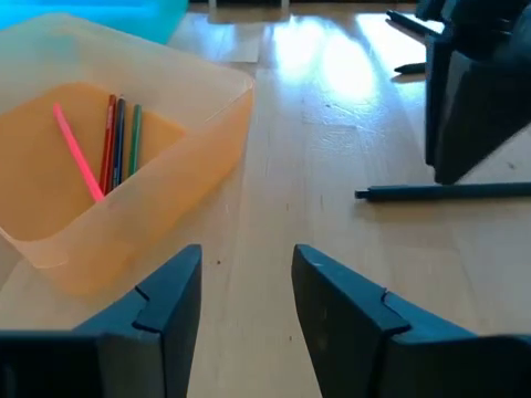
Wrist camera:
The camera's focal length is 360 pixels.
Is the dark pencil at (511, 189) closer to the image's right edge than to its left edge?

yes

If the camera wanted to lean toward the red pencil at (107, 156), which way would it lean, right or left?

left

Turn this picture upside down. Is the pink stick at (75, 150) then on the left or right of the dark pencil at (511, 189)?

right

